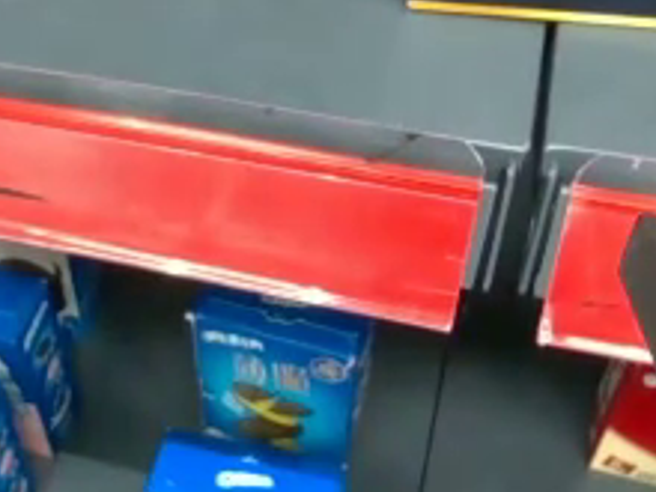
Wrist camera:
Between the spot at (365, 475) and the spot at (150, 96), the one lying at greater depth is the spot at (365, 475).
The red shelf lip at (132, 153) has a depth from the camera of 26.0 centimeters.
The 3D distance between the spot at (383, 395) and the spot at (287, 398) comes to 10.2 centimeters.
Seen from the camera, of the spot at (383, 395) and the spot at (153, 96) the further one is the spot at (383, 395).
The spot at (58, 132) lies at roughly 26.1 centimeters from the camera.
